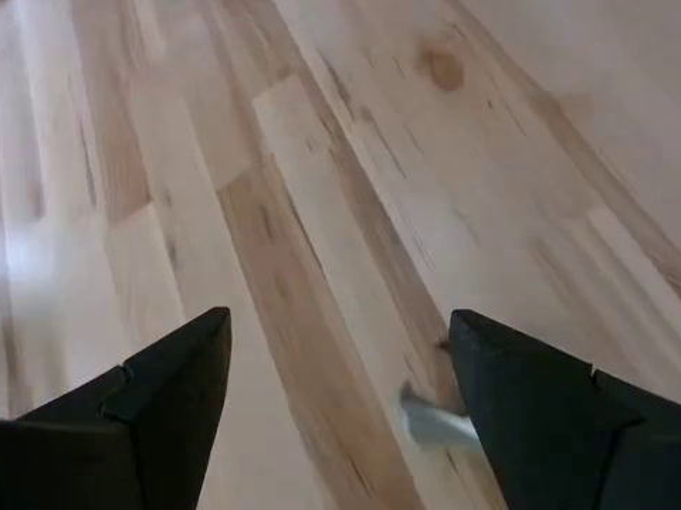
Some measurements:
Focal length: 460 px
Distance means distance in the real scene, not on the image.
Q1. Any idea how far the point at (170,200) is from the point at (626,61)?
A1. about 10.4 inches

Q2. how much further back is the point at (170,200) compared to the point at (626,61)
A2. about 2.4 inches

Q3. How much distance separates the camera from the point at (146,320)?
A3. about 10.7 inches

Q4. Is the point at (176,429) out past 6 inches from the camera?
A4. no

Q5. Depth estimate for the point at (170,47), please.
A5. about 13.4 inches

